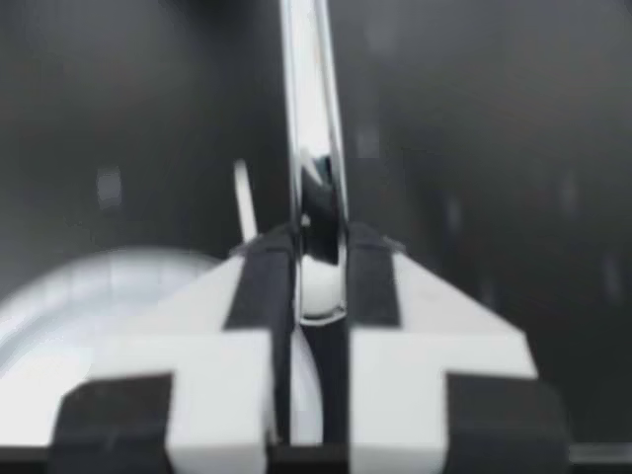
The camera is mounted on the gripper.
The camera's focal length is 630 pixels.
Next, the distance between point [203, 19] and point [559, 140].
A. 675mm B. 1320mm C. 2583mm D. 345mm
D
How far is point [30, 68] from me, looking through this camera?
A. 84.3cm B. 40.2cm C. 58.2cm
C
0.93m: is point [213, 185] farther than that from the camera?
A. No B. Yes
A
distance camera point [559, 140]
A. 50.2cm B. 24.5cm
A
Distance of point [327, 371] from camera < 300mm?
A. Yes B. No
B
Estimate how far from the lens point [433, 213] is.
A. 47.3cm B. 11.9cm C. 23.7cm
A
